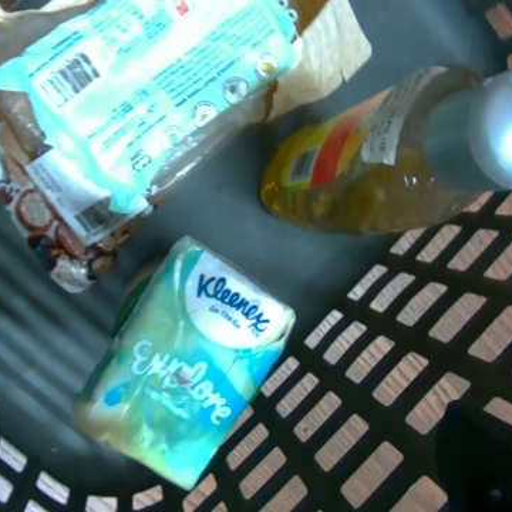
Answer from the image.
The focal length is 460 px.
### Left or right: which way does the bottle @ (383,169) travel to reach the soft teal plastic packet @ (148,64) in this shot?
left

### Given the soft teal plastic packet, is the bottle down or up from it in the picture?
down

